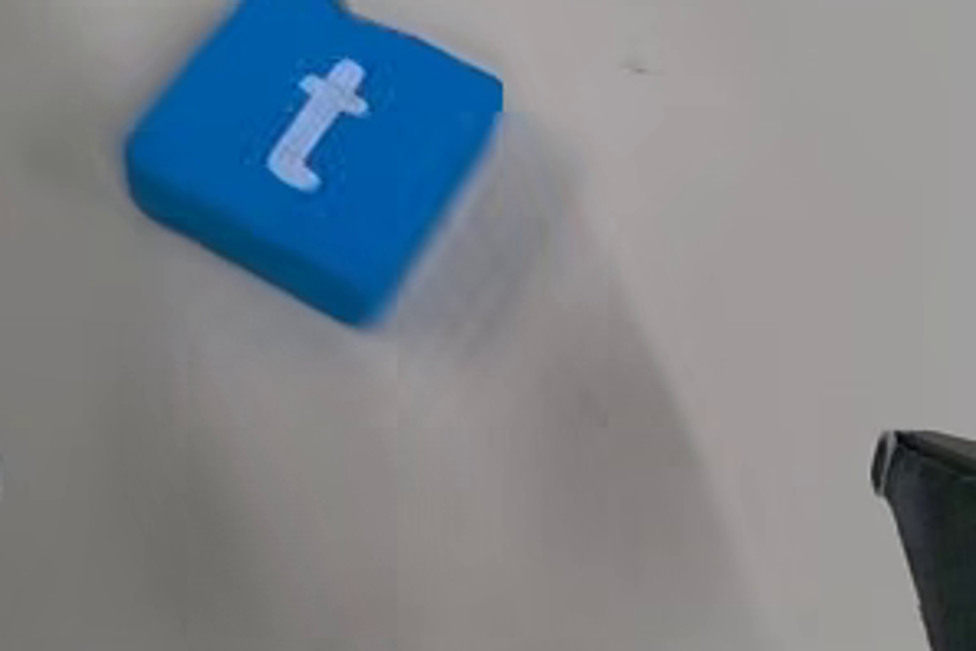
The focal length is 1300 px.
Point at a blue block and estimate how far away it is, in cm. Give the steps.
Pixel: (313, 143)
Edges: (181, 69), (443, 213)
Span in pixels = sqrt((443 - 181)^2 + (213 - 69)^2) = 299 px
Physical span ≈ 3.5 cm
Distance = focal length * physical span / span in pixels = 1300 * 3.5 / 299 = 15.2 cm
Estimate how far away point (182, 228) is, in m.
0.149
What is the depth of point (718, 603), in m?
0.137
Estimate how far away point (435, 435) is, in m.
0.144
